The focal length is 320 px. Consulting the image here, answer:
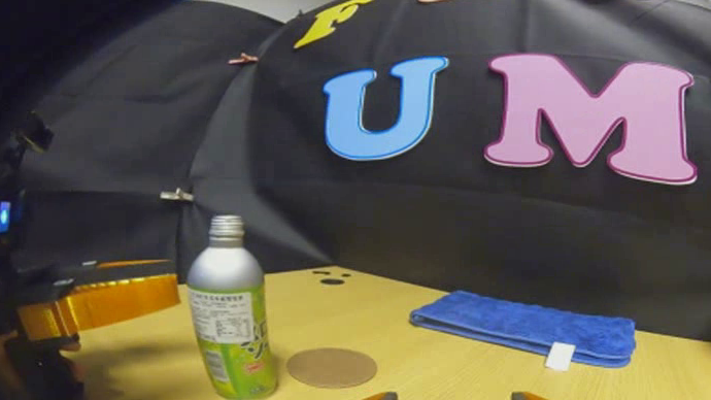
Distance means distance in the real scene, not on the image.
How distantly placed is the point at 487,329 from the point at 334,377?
228mm

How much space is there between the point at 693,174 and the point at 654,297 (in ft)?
0.82

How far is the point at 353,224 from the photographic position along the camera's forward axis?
0.73m

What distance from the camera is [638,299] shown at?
314mm

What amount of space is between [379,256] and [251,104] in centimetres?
61.3

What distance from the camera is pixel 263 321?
0.23 m

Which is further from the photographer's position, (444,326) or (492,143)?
(492,143)

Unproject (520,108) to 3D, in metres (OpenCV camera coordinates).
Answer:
(0.250, -0.195, 0.452)

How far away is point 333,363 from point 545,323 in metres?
0.32

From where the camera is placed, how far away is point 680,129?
259 mm

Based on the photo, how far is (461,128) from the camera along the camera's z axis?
529mm

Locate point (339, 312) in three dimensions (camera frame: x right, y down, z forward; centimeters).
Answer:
(-3.1, 19.9, 47.0)

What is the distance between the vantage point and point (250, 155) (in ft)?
2.69

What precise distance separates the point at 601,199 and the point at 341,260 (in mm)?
606

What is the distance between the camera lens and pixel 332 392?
234mm

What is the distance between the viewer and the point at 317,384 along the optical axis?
24.7cm

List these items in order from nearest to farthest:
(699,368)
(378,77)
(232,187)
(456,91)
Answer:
(699,368)
(456,91)
(378,77)
(232,187)

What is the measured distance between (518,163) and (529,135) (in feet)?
0.20

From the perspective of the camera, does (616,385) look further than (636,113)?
No

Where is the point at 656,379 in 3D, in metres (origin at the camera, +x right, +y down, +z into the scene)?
(0.336, 0.209, 0.164)

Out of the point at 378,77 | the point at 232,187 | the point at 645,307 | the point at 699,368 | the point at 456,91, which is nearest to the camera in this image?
the point at 699,368

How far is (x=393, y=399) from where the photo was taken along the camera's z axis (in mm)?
113
